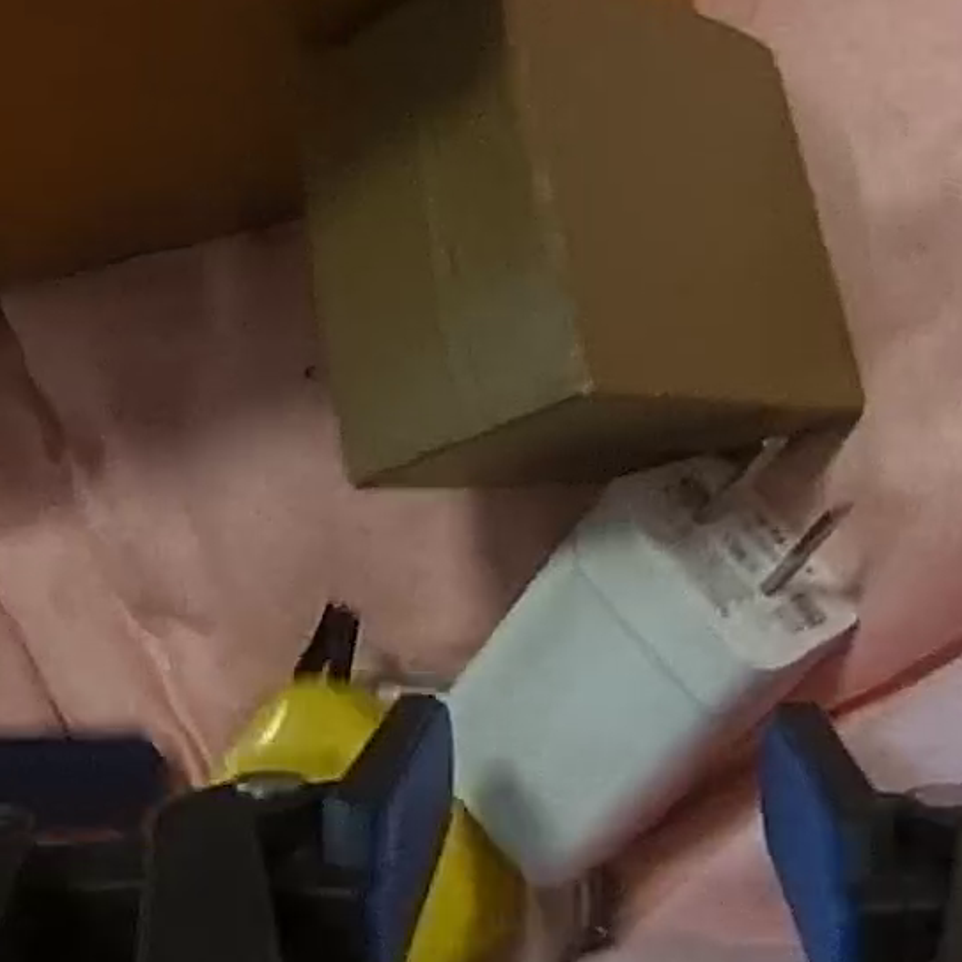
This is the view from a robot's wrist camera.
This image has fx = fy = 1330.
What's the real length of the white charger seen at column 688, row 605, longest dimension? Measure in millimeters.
60
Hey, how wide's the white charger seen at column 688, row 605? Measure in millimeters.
33
